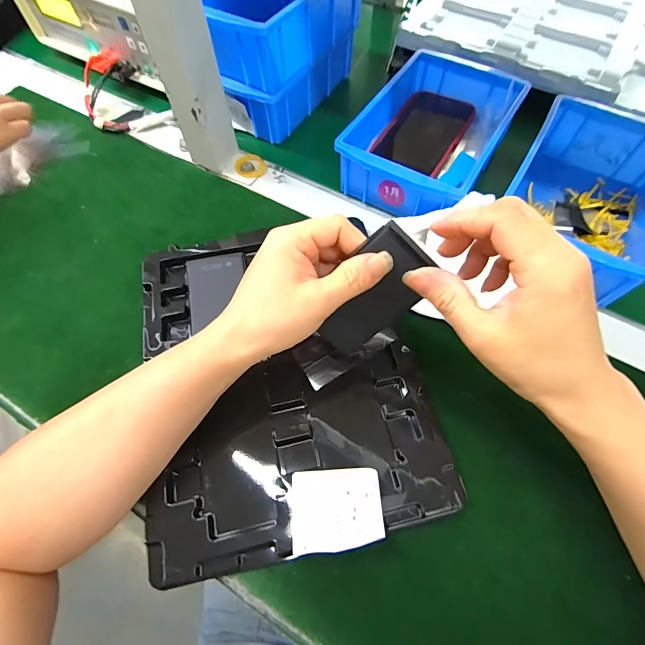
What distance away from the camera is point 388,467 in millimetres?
267

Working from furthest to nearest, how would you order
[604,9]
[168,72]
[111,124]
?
[604,9], [111,124], [168,72]

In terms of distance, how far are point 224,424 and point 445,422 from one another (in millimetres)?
176

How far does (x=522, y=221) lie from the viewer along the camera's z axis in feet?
0.605

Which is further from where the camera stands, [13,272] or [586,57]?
[586,57]

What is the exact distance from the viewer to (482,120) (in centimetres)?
41.9

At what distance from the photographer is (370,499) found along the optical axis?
25.2cm

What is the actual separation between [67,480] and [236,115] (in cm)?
40.7

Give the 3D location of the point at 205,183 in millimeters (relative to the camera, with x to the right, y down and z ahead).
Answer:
(-134, -160, 419)

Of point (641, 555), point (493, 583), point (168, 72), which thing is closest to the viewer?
point (641, 555)

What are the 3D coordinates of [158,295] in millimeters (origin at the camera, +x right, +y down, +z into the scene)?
(-149, -24, 334)

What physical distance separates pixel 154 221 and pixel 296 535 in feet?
1.116

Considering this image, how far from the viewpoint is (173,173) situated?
427 millimetres

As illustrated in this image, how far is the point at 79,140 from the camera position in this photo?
0.449 m

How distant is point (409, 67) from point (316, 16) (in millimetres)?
118

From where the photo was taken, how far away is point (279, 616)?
235 millimetres

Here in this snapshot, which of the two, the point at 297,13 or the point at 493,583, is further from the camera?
the point at 297,13

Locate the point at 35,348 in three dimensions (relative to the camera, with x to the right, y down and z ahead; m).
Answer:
(-0.255, 0.023, 0.324)

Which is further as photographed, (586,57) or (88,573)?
(88,573)

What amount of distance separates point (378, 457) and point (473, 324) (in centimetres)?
13.2

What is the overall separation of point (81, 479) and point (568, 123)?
1.802 ft

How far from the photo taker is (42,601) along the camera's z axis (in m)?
0.233

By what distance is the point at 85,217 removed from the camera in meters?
0.400
